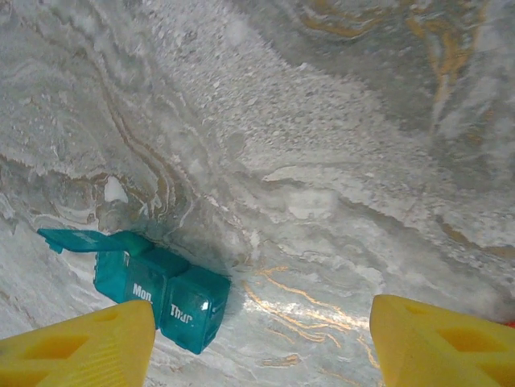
Is the teal pill box at (164, 294) on the left or right of the gripper as seen in the photo?
left
Advance the TCP 0.043 metres along its approach direction: would it remain short of the teal pill box at (164, 294)? Answer yes or no.
yes
